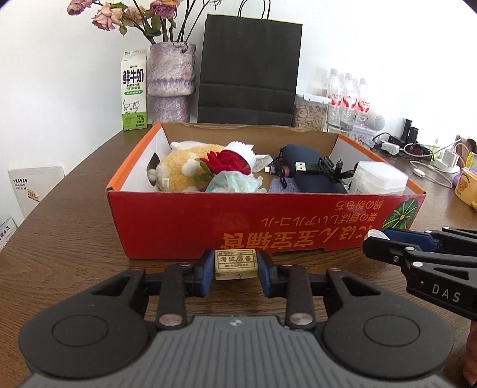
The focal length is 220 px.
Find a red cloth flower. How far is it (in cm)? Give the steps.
Pixel: (226, 161)
Edges: (203, 162), (247, 162)
Apparent size = 247 − 203 = 44 px
Physical size ≈ 4.4 cm
Depth = focal length × physical size ÷ apparent size = 220 × 4.4 ÷ 44 = 22.0 cm
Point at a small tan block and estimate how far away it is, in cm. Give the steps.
Pixel: (234, 264)
Edges: (235, 249), (236, 279)
Apparent size = √((236 − 235)² + (279 − 249)²) = 30 px
Physical size ≈ 1.9 cm
Depth = focal length × physical size ÷ apparent size = 220 × 1.9 ÷ 30 = 13.9 cm
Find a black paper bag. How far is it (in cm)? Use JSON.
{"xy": [250, 58], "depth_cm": 48.3}
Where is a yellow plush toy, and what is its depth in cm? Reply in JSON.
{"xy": [176, 171], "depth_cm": 22.7}
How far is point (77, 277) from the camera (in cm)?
15.2
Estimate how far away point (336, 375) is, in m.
0.035
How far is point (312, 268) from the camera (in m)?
0.189
